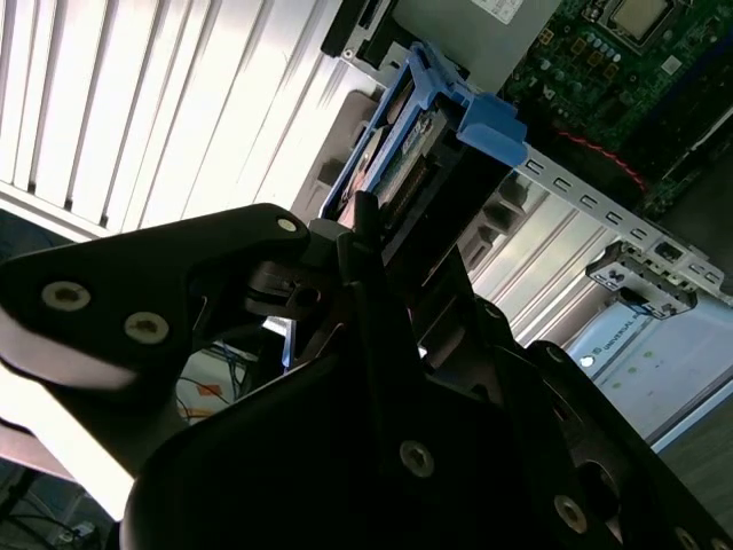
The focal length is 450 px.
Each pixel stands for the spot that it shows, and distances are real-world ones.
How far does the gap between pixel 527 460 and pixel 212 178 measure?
457 mm

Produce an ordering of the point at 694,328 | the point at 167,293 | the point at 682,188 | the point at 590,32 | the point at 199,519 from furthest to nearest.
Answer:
the point at 694,328 → the point at 682,188 → the point at 590,32 → the point at 167,293 → the point at 199,519

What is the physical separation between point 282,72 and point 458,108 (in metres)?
0.32

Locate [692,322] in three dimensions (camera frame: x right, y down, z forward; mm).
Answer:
(367, 56, 502)

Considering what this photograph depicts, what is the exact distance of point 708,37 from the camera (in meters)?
0.36

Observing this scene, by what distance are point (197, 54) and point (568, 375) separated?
42.1 cm

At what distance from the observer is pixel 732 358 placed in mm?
541

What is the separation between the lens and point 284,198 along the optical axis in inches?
18.89

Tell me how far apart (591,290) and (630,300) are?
16.6cm

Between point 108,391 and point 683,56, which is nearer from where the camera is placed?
point 108,391

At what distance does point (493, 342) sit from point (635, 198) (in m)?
0.24

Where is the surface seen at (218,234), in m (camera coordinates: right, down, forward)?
(-0.031, -0.008, 0.096)

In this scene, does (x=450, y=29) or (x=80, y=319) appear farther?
(x=450, y=29)

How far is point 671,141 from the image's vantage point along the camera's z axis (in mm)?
363

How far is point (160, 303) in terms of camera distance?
0.246ft

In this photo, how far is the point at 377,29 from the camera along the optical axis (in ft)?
0.80

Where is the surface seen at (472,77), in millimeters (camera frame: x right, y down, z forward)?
(63, -114, 264)

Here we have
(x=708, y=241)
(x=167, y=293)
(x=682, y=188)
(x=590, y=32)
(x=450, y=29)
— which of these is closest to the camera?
(x=167, y=293)

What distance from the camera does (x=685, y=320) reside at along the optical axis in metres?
0.50

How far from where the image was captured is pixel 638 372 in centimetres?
54.5

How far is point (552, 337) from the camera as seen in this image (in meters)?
0.56

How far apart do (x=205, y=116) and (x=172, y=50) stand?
0.201 ft

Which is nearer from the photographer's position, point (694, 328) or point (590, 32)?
point (590, 32)
